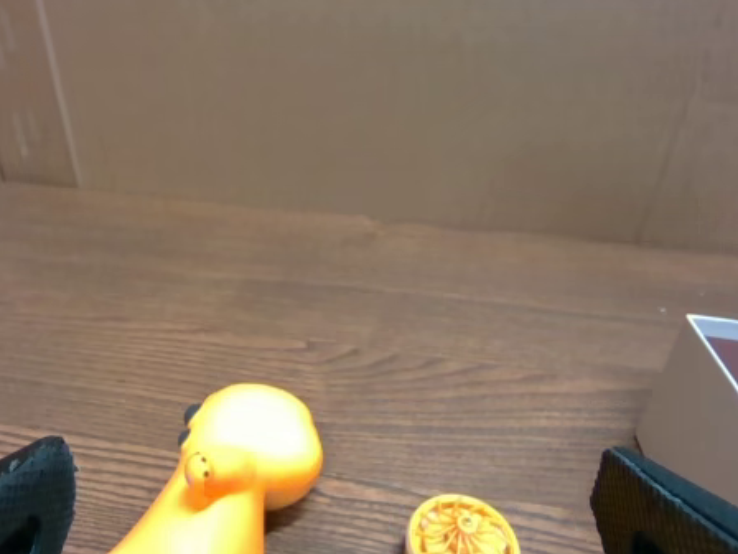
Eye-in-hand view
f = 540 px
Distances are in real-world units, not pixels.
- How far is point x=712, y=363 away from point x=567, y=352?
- 15.0 centimeters
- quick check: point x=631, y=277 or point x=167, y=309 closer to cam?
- point x=167, y=309
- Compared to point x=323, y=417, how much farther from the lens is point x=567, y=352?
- 8.1 centimeters
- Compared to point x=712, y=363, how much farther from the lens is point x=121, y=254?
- 23.6 centimeters
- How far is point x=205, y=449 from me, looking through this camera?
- 21.3 centimeters
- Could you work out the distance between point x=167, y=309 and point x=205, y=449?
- 24.7 centimeters
